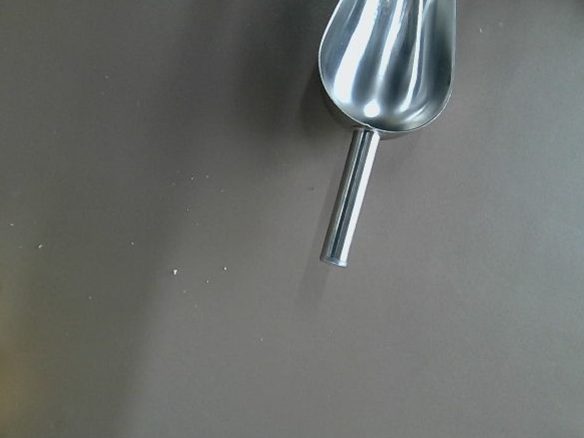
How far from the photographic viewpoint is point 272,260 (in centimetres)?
35.3

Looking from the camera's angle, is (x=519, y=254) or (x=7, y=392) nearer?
(x=7, y=392)

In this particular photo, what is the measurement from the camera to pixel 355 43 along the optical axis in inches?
13.03

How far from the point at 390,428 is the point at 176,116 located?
293mm

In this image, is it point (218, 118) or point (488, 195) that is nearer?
point (218, 118)

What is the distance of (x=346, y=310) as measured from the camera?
1.183 feet

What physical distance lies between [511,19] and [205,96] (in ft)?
0.816

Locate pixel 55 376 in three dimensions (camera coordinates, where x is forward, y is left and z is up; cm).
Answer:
(33.6, 17.3, -11.5)

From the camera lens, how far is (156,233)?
1.122ft

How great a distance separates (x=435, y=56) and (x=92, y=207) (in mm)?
269

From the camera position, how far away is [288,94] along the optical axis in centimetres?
35.1

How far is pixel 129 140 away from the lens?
13.31 inches

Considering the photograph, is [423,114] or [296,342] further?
[296,342]

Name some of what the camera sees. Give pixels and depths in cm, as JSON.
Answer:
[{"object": "metal scoop", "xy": [393, 56], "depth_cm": 33.7}]

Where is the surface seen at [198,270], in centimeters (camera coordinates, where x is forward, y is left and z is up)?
(34.6, 7.0, -3.8)

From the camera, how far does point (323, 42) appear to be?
31.4cm

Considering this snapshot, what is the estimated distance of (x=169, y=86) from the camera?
0.341m

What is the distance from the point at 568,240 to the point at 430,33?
0.202 meters
